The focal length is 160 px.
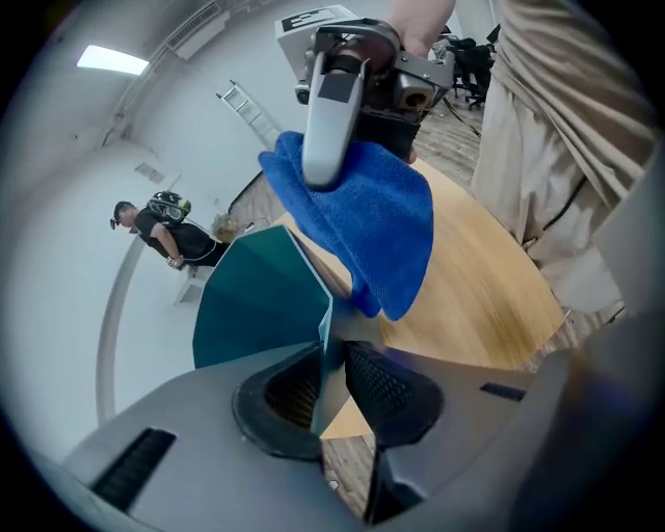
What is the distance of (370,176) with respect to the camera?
92 millimetres

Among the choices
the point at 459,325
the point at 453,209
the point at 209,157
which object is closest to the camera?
the point at 459,325

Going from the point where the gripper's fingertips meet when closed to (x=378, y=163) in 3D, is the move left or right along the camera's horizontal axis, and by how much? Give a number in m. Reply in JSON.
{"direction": "right", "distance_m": 0.021}

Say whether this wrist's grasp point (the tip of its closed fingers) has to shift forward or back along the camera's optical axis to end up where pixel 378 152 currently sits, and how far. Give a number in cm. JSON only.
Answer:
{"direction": "back", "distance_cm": 2.1}

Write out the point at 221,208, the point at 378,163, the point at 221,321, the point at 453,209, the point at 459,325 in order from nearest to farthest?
the point at 378,163 < the point at 221,321 < the point at 459,325 < the point at 453,209 < the point at 221,208

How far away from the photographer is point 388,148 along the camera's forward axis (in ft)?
0.40

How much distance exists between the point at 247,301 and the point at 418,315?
0.34 metres

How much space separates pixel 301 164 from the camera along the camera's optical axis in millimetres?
98

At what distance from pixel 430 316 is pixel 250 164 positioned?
4.14 metres

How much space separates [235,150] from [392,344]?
412.6 cm

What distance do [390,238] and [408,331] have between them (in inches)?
12.05

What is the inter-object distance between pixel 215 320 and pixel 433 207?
54.3 centimetres

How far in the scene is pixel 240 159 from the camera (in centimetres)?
277.1

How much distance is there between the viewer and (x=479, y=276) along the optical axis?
28.1 cm

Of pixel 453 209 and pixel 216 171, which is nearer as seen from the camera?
pixel 453 209

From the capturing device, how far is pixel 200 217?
250.0cm

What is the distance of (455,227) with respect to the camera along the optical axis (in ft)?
1.12

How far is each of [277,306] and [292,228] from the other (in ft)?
1.52

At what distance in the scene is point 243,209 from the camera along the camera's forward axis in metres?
2.97

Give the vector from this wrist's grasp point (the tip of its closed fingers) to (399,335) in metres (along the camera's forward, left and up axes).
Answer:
(0.215, -0.140, -0.104)

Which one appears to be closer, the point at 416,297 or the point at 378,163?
the point at 378,163

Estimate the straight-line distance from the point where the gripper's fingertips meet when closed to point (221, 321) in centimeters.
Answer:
18.2

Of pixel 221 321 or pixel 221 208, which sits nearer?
pixel 221 321

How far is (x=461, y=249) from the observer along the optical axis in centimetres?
31.7

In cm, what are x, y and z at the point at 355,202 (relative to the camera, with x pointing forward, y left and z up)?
(9.5, -1.4, 4.0)

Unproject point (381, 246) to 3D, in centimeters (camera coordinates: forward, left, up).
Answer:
(9.7, -3.0, 1.2)

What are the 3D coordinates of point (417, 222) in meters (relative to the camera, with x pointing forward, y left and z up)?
(0.096, -0.055, 0.028)
